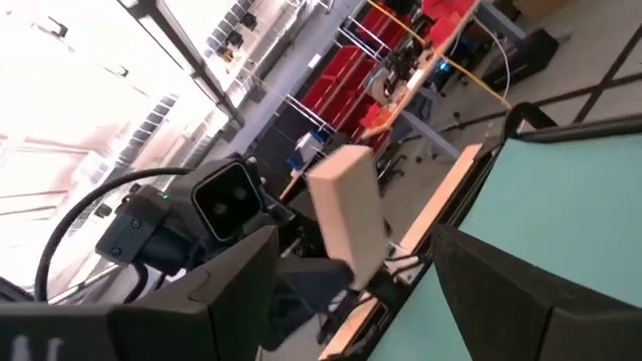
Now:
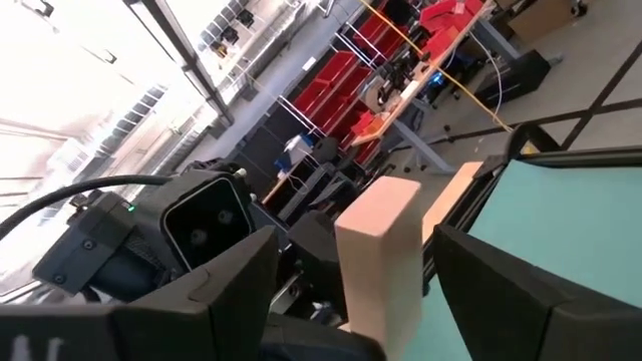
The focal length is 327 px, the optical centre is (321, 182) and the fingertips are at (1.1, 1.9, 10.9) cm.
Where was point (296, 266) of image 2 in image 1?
[298, 231]
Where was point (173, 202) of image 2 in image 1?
[199, 180]
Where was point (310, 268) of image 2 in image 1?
[309, 232]
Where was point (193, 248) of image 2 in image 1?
[216, 217]
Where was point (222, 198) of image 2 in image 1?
[236, 178]
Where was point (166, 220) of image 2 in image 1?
[195, 195]
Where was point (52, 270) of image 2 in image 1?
[110, 244]
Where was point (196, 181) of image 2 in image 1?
[215, 166]
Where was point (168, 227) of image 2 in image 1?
[197, 201]
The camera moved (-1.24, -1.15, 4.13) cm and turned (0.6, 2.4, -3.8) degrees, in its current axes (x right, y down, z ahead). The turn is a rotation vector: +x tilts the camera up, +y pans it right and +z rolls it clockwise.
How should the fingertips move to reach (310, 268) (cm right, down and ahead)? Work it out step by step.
Match in image 1: (309, 232)
Lens distortion: small
Corrected for the turn = (309, 232) rotated by (-0.6, -2.4, 3.8) degrees = (292, 234)
Shift in y = 234 - 268 = -34 px
Pixels from centre = 234 - 182 = 52 px
Depth = (focal length × move down - pixels from centre × move ahead) / shift = (327 × (-1.15) - 52 × 4.13) / (-34) = (-376.05 - 214.76) / (-34) = -590.81 / (-34) = 17.4 cm
Right of the camera = (x - centre x) × depth / focal length = (310 - 321) × 17.4 / 327 = -0.6 cm
Down from the camera = (y - centre y) × depth / focal length = (268 - 182) × 17.4 / 327 = 4.6 cm
Offset = (right, down, depth) - fingertips = (-0.6, 4.6, 17.4) - (1.1, 1.9, 10.9) = (-1.7, 2.7, 6.5) cm
Between the fingers? no
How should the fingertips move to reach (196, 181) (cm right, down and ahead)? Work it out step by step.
Match in image 1: (215, 166)
Lens distortion: small
Corrected for the turn = (215, 166) rotated by (-0.6, -2.4, 3.8) degrees = (201, 162)
Shift in y = 162 - 181 = -19 px
Pixels from centre = 162 - 182 = -20 px
Depth = (focal length × move down - pixels from centre × move ahead) / shift = (327 × (-1.15) - (-20) × 4.13) / (-19) = (-376.05 - (-82.6)) / (-19) = -293.45 / (-19) = 15.4 cm
Right of the camera = (x - centre x) × depth / focal length = (196 - 321) × 15.4 / 327 = -5.9 cm
Down from the camera = (y - centre y) × depth / focal length = (181 - 182) × 15.4 / 327 = 0.0 cm
Offset = (right, down, depth) - fingertips = (-5.9, 0.0, 15.4) - (1.1, 1.9, 10.9) = (-7.0, -1.9, 4.5) cm
Between the fingers? no
